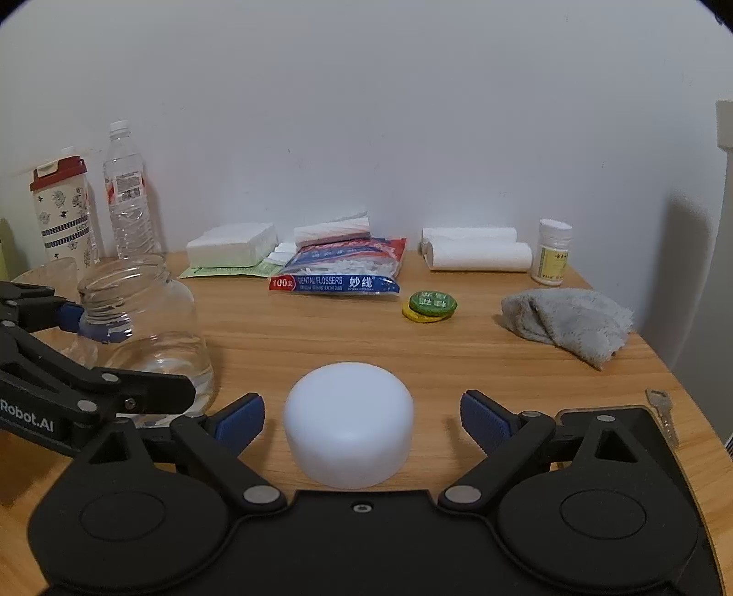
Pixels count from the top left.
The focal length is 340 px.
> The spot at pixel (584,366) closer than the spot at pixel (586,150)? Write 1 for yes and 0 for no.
1
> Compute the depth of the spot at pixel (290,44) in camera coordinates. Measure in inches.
12.7
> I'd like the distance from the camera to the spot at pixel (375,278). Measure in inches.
12.0
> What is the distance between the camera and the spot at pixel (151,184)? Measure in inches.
16.7
